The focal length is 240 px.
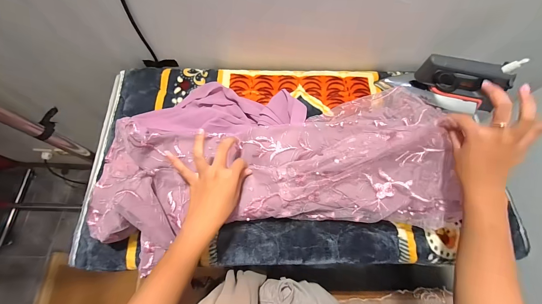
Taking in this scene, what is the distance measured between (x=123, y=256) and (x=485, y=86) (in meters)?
0.607

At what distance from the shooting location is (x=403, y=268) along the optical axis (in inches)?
50.31

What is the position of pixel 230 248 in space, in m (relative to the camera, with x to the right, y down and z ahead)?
(-0.070, 0.165, 0.410)

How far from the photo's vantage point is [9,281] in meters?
1.289

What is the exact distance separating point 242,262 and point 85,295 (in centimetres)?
137.8

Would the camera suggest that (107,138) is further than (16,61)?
No

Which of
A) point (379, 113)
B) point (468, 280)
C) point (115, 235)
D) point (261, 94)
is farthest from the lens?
point (261, 94)

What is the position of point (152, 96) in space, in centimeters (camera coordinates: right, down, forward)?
(-25.1, -11.8, 50.8)

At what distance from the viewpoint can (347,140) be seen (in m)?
0.412

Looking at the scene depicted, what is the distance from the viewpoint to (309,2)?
1.583ft

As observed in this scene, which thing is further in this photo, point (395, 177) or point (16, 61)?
point (16, 61)

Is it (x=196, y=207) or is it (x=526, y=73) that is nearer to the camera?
(x=196, y=207)

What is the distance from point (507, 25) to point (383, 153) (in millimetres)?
524

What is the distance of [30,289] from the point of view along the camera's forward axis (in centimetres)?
132.9

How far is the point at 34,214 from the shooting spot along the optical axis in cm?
135.9

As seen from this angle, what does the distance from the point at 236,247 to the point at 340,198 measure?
195 millimetres

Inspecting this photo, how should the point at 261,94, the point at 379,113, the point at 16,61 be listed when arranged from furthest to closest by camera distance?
1. the point at 16,61
2. the point at 261,94
3. the point at 379,113

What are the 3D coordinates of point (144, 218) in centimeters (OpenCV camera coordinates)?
(-17.9, 9.4, 33.8)

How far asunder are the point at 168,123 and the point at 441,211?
513mm

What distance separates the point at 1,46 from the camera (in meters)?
0.551

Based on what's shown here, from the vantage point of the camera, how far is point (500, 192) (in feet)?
1.023

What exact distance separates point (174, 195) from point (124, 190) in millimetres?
74

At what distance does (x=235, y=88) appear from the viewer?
525mm
